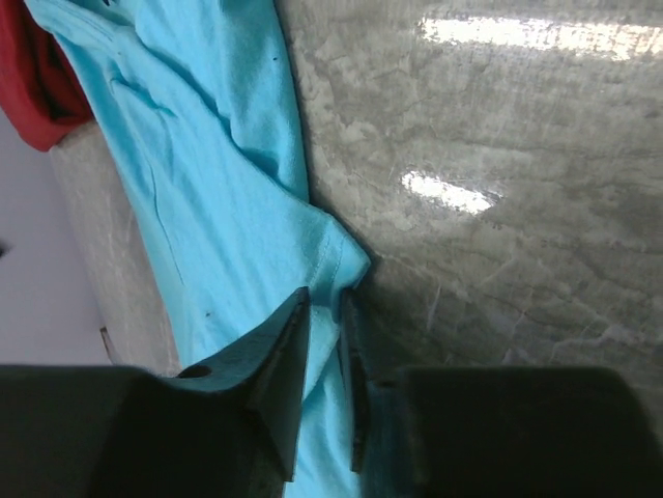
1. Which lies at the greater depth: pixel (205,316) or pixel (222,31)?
pixel (205,316)
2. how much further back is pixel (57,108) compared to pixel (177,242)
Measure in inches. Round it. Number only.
3
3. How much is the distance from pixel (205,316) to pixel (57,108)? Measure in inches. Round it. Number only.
9
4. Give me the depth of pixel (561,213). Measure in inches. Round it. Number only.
3
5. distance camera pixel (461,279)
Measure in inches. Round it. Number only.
4
